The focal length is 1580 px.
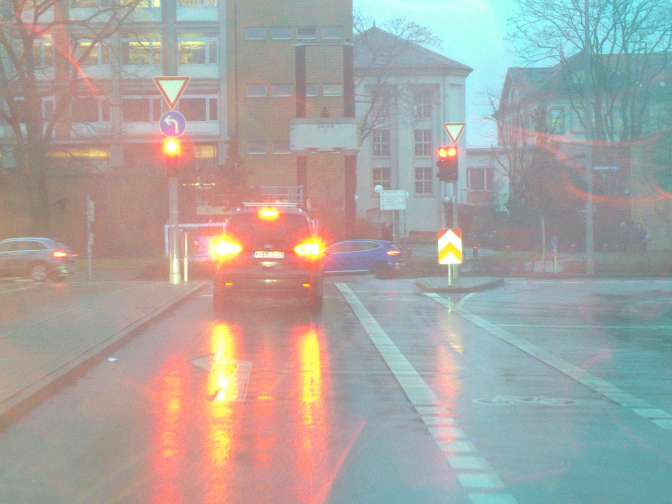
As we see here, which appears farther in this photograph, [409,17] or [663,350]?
[409,17]

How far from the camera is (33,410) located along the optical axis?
1175cm

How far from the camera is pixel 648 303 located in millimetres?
34248

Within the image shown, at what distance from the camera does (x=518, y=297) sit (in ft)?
114

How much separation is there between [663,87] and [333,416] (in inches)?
432

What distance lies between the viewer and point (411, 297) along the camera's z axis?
34826 mm

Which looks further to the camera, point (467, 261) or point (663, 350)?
point (467, 261)

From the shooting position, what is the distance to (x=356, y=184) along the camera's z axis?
3485 centimetres

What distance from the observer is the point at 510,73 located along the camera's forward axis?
37563 millimetres

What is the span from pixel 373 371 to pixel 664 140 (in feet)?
31.3

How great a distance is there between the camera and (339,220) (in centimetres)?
3494

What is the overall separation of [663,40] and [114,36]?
12.5m

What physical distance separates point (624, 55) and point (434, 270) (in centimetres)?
615

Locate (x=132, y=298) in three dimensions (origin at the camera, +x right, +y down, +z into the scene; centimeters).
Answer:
(-450, 103, 3481)

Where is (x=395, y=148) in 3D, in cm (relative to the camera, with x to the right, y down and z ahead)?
(130, -225, 3484)

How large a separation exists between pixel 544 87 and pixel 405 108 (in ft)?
9.96

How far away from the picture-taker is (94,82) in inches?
1358

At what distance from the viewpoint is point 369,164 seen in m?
34.9

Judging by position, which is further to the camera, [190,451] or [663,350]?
[190,451]

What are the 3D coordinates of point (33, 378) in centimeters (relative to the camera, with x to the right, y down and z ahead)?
(-264, 110, 1381)

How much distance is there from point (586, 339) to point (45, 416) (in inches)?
931
